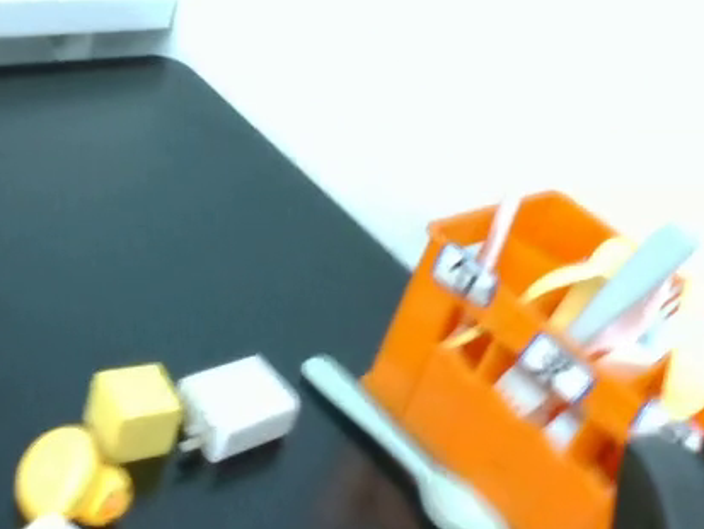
> Is the breadth of the white charger at pixel (239, 403) smaller than 9 cm? Return a boolean.
True
> Range to the spoon at pixel (455, 509)? Use cm. Reply in plain English.
The spoon at pixel (455, 509) appears at a camera distance of 58.6 cm.
> Distance of the white charger at pixel (239, 403) from the lens? Use cm. Reply in plain English.
Seen from the camera, the white charger at pixel (239, 403) lies at a depth of 57.2 cm.
